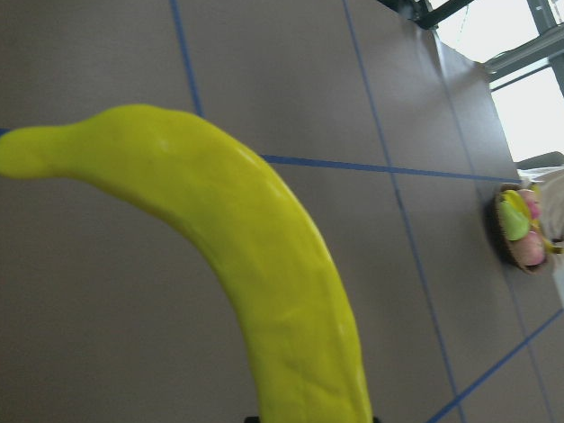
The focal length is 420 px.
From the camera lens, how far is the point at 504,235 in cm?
96.9

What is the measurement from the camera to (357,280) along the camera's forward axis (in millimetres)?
592

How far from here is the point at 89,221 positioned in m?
0.358

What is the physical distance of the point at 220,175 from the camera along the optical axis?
126mm

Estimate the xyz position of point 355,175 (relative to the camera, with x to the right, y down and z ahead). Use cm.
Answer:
(11.8, -5.8, 66.5)

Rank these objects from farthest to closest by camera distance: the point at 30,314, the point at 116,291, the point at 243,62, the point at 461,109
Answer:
the point at 461,109
the point at 243,62
the point at 116,291
the point at 30,314

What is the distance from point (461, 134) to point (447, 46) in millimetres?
290

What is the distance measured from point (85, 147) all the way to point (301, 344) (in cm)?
8.7

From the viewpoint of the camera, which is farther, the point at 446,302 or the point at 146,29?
the point at 446,302

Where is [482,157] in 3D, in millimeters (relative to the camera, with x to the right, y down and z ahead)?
(531, -142, 1105)

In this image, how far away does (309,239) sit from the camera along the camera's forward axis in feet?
0.423

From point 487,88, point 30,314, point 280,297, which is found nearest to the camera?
point 280,297

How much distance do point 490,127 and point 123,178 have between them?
1309 mm

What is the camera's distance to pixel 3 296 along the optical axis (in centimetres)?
30.1

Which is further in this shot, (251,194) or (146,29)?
(146,29)

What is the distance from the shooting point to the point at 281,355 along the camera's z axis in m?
0.120

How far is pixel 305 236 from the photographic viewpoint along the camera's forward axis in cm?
12.8

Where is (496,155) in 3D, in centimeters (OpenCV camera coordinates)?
(61.7, -16.1, 119.6)

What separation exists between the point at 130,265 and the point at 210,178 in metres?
0.279

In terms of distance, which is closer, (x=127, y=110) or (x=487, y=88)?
(x=127, y=110)

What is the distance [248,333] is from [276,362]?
0.039 feet

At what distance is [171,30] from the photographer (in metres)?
0.480

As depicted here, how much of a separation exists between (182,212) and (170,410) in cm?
30.0
